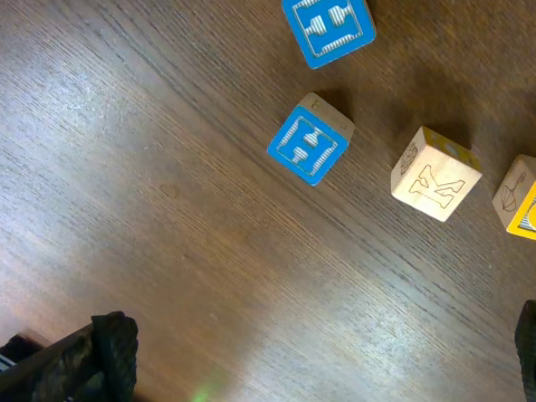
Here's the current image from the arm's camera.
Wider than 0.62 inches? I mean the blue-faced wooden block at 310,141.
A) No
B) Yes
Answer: B
